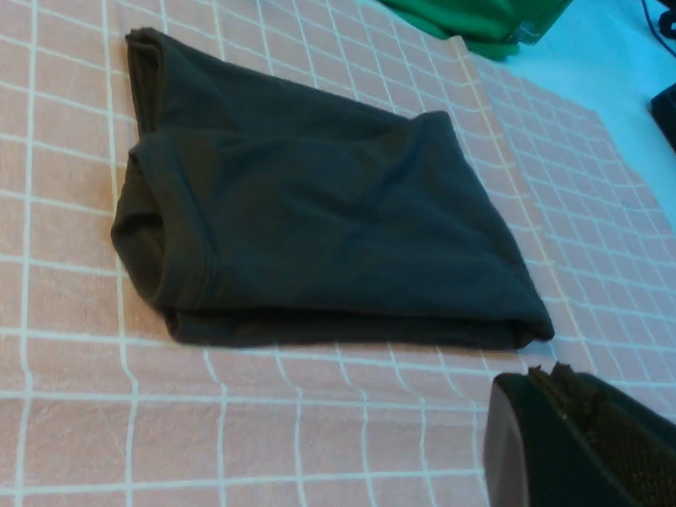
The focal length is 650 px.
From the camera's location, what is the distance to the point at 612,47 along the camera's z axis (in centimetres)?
120.4

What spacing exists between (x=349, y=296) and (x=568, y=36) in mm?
865

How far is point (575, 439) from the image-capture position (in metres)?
0.097

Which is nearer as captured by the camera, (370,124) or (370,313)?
(370,313)

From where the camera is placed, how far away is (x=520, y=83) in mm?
866

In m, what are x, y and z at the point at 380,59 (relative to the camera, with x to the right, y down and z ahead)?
(0.044, -0.205, 0.691)

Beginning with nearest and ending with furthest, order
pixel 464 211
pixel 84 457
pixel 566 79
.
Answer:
pixel 84 457 < pixel 464 211 < pixel 566 79

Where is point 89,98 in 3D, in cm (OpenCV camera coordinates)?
(-16.6, -10.4, 42.7)

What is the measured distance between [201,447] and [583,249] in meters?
0.498

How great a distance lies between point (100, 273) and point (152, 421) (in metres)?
0.089

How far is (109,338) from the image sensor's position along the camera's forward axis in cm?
33.6

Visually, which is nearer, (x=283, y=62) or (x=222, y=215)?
(x=222, y=215)

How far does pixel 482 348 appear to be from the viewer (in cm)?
50.4

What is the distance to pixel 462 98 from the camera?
0.745 metres

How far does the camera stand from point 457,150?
60.6cm

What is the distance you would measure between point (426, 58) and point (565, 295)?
1.031ft

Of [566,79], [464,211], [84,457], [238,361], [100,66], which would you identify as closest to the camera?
[84,457]

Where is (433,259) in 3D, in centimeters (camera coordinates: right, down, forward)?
(7.1, 0.5, 48.8)

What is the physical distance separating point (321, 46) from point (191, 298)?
37.9 centimetres

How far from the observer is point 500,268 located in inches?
20.68

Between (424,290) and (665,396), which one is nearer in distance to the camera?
(424,290)

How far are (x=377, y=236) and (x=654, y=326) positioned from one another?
0.369 m

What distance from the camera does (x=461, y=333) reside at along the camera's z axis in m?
0.489
